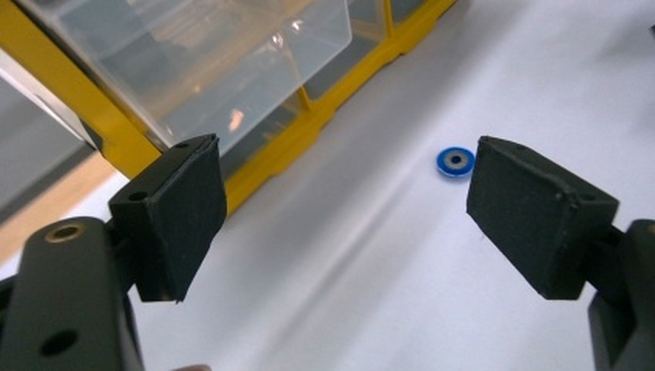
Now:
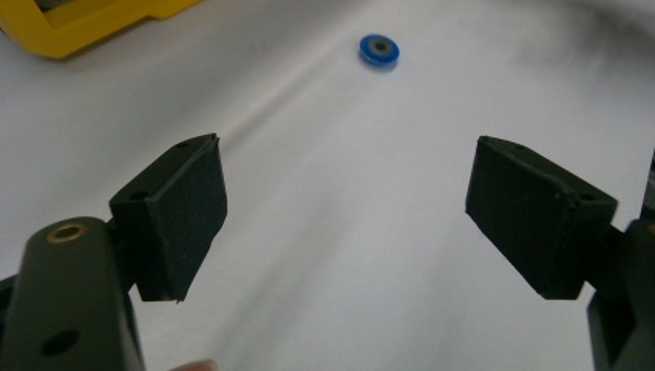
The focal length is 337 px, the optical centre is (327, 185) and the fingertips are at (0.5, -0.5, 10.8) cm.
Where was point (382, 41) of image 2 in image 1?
[457, 154]
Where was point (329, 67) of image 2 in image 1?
[411, 188]
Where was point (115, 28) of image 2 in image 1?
[250, 192]
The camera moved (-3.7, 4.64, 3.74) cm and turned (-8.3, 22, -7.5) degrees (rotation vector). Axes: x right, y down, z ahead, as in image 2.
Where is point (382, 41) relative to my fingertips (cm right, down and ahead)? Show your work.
Same point in image 1: (457, 154)
Lens distortion: small
With the camera's turn undone = (457, 154) rotated by (8.3, -22, 7.5) degrees = (329, 116)
Shift in y = 116 - 41 = 75 px
Pixels from centre = 116 - 185 = -69 px
Depth = (focal length * move down - pixels from centre * move ahead) / shift = (337 * 4.64 - (-69) * 3.74) / 75 = (1563.68 - (-258.06)) / 75 = 1821.74 / 75 = 24.3 cm
Right of the camera = (x - centre x) * depth / focal length = (382 - 327) * 24.3 / 337 = 4.0 cm
Down from the camera = (y - centre y) * depth / focal length = (41 - 185) * 24.3 / 337 = -10.4 cm
Offset = (right, down, depth) - fingertips = (4.0, -10.4, 24.3) - (0.5, -0.5, 10.8) = (3.5, -9.9, 13.5) cm
Between the fingers? no
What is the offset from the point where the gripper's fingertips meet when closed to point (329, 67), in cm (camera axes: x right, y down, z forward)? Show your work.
Same point in image 1: (411, 188)
Lens distortion: small
With the camera's turn undone = (411, 188) rotated by (8.3, -22, 7.5) degrees = (282, 141)
Shift in y = 141 - 67 = 74 px
Pixels from centre = 141 - 185 = -44 px
Depth = (focal length * move down - pixels from centre * move ahead) / shift = (337 * 4.64 - (-44) * 3.74) / 74 = (1563.68 - (-164.56)) / 74 = 1728.24 / 74 = 23.4 cm
Right of the camera = (x - centre x) * depth / focal length = (329 - 327) * 23.4 / 337 = 0.1 cm
Down from the camera = (y - centre y) * depth / focal length = (67 - 185) * 23.4 / 337 = -8.2 cm
Offset = (right, down, depth) - fingertips = (0.1, -8.2, 23.4) - (0.5, -0.5, 10.8) = (-0.4, -7.7, 12.6) cm
Between the fingers? no
